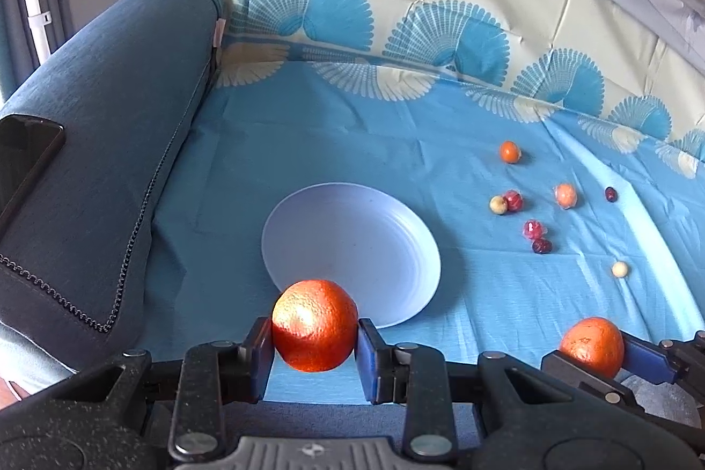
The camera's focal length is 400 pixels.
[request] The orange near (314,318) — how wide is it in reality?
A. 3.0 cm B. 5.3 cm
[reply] A
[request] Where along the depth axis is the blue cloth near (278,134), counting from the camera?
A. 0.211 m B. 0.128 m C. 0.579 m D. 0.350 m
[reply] C
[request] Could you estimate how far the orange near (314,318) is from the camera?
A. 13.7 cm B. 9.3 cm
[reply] A
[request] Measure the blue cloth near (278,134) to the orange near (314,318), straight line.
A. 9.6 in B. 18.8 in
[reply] B
